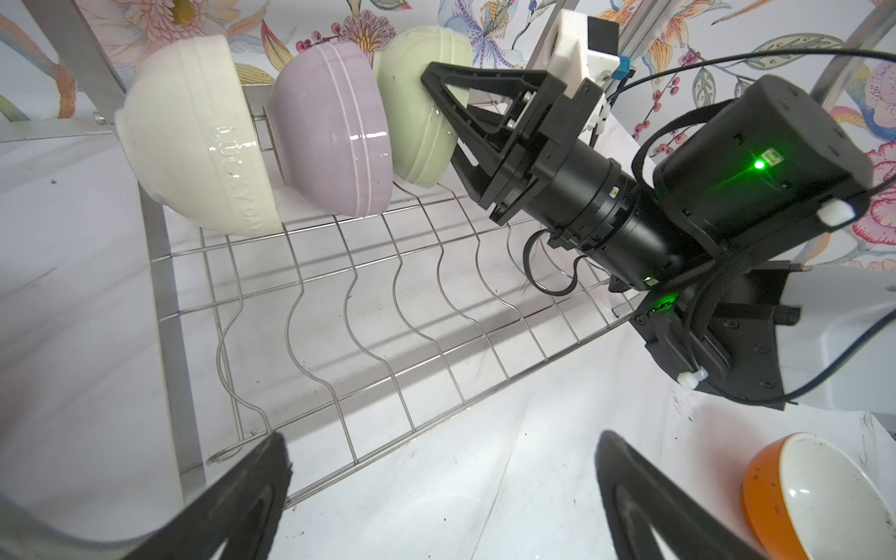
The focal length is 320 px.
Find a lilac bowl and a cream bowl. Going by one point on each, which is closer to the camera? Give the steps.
Lilac bowl: at (325, 108), depth ~ 18.7 cm
Cream bowl: at (185, 125), depth ~ 15.8 cm
Comparison: 15.8 < 18.7
Answer: cream bowl
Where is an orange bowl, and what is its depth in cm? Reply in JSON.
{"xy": [816, 512], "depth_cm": 29.4}
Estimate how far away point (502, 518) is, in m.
0.23
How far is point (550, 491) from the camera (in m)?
0.24
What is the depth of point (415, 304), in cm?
28.4
